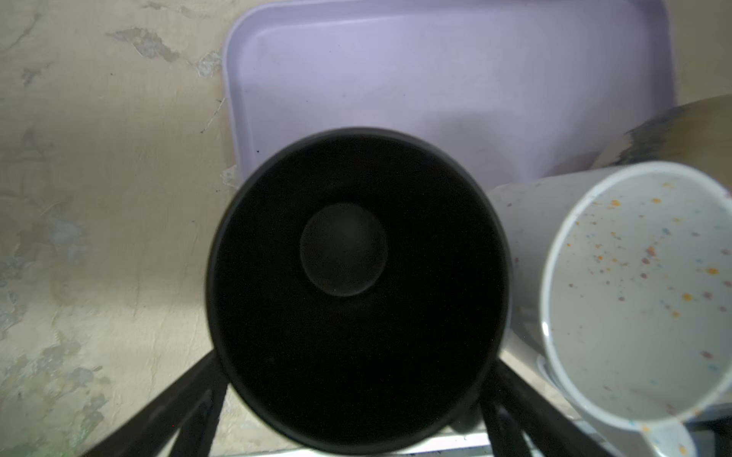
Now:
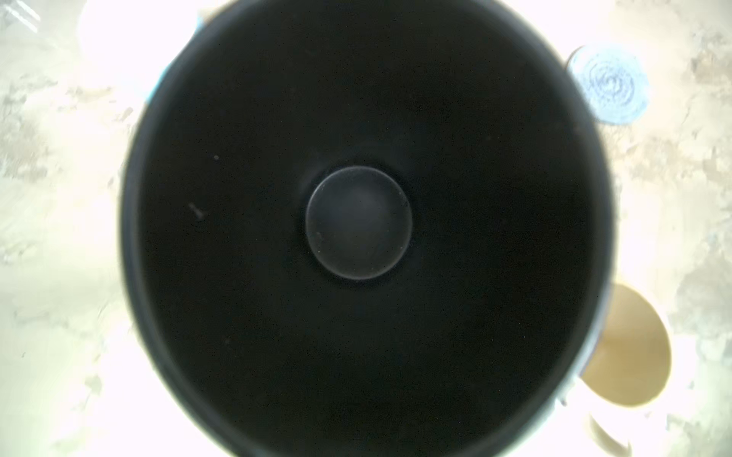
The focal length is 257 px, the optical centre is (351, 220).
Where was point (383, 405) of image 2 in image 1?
moved
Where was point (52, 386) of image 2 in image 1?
out of view
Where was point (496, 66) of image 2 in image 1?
moved
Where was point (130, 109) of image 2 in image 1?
out of view
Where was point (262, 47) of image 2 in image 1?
moved
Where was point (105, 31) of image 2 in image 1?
out of view
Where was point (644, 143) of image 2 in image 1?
out of view
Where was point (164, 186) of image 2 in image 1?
moved
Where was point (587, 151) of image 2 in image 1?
moved
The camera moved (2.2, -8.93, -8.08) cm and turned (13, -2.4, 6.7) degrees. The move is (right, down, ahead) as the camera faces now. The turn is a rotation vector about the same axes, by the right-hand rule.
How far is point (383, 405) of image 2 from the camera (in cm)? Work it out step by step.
Match in image 1: it moved, so can't triangulate
Depth: about 6.3 cm
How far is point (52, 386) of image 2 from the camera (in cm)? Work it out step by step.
Match in image 1: out of view, so can't triangulate
Depth: about 23.9 cm
